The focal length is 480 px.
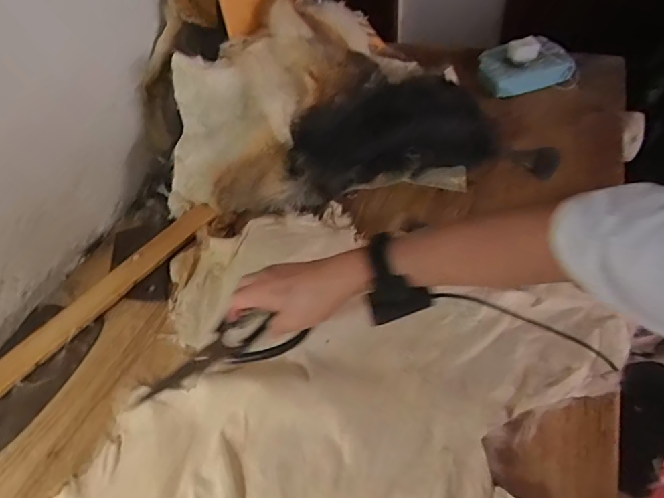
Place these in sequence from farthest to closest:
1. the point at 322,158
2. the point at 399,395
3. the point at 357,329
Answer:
the point at 322,158 > the point at 357,329 > the point at 399,395

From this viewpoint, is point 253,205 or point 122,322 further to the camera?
point 253,205

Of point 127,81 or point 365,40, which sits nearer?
point 127,81

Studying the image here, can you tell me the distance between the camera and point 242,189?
774mm

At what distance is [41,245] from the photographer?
2.429 feet

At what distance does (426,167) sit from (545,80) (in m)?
0.41

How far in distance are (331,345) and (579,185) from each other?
0.56 meters

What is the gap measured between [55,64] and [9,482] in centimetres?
56.8

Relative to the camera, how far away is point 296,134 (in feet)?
2.45

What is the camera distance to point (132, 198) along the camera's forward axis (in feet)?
2.75

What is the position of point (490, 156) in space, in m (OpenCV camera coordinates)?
(0.266, -0.154, 0.809)

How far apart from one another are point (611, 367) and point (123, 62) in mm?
805

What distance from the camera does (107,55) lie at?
0.75 m

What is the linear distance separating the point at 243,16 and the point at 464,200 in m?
0.47

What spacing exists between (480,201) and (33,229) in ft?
2.31

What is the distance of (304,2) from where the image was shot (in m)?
0.86

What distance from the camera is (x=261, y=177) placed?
76.9 cm

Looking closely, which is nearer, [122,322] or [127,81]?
[122,322]

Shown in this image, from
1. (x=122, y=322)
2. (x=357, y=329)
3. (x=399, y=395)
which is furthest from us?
(x=122, y=322)

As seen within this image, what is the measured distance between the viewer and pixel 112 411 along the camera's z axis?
0.59 m

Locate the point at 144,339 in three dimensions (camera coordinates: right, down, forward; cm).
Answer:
(-25.5, 12.4, 65.8)

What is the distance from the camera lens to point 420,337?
0.60 meters

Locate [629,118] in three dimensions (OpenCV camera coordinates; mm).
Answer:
(541, -238, 879)
